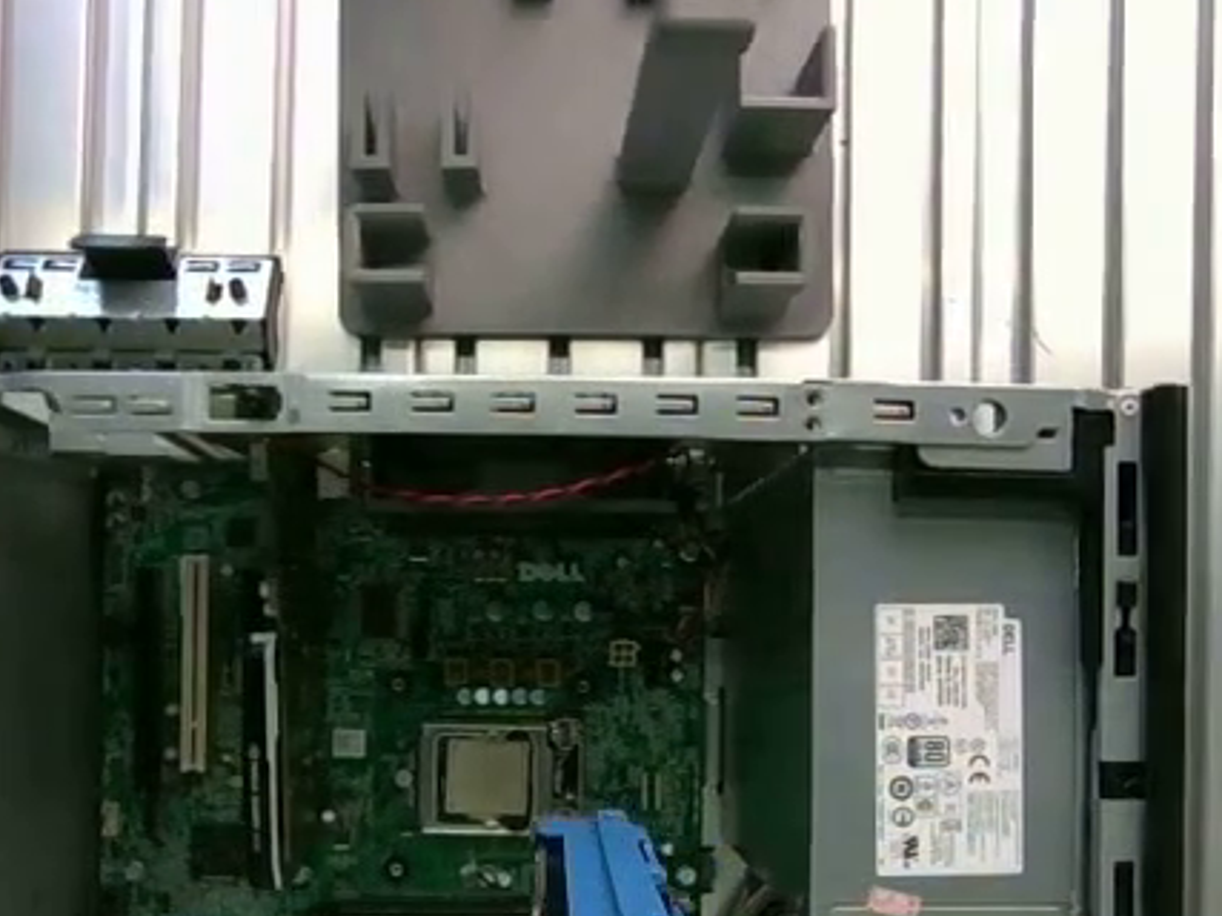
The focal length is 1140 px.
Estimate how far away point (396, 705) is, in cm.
45.9
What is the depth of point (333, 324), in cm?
47.7
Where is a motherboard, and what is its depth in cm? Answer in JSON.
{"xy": [359, 688], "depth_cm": 45.9}
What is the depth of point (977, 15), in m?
0.49
